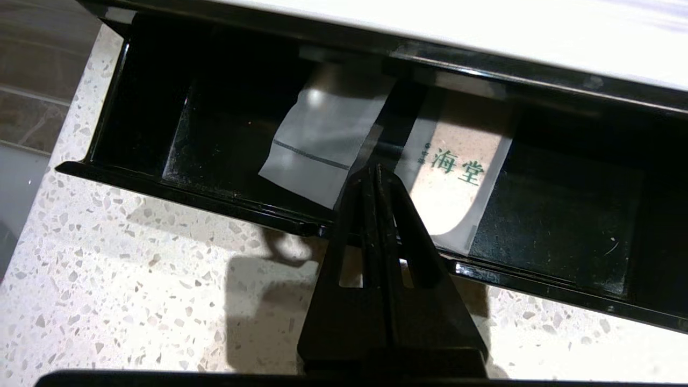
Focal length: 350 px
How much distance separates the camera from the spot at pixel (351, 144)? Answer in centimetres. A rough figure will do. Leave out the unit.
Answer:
15
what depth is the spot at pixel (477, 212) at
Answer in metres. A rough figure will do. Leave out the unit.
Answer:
0.14
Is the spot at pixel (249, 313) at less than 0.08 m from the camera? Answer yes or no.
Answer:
No
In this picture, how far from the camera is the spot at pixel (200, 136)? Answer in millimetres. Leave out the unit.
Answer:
166
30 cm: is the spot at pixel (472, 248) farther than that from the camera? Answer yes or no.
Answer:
No
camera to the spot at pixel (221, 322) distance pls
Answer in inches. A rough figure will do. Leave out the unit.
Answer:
6
